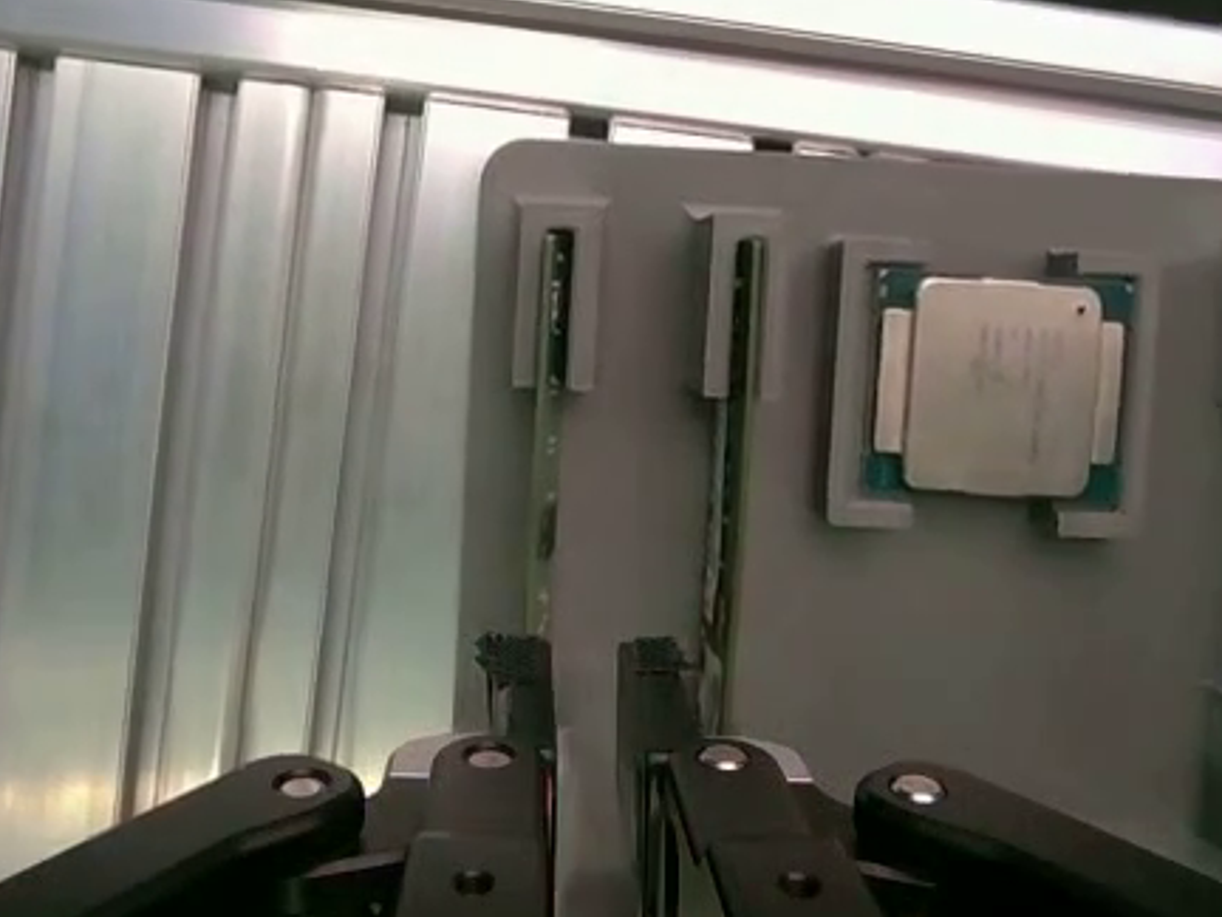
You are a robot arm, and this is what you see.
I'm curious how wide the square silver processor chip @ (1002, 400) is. 1.5 inches
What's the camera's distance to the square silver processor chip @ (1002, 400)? 8.7 inches
